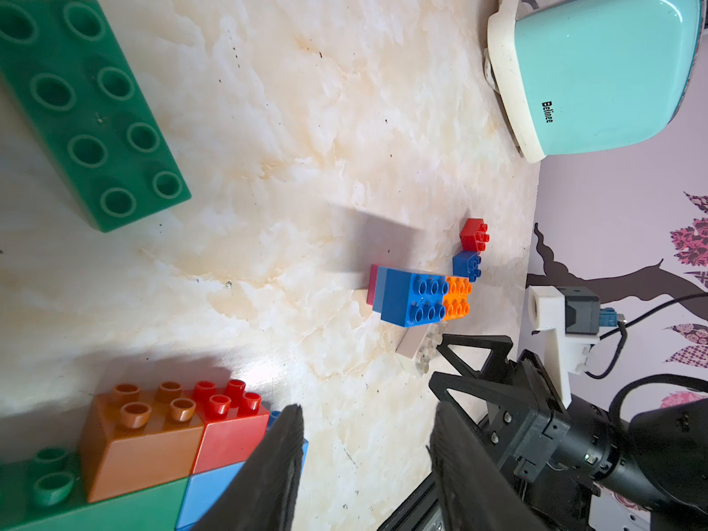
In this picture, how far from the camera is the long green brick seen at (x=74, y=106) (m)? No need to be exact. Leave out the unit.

0.09

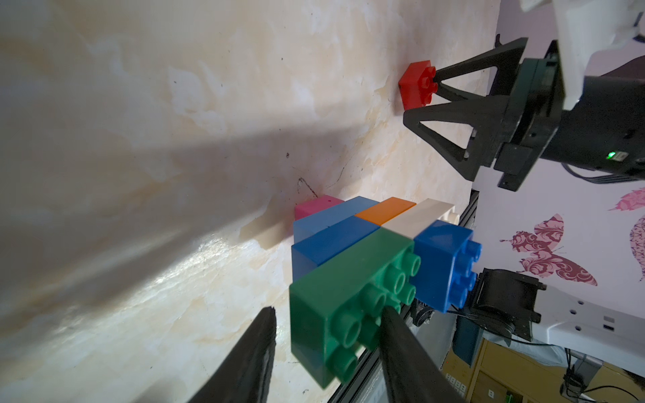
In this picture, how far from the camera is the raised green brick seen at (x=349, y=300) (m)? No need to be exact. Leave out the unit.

0.08

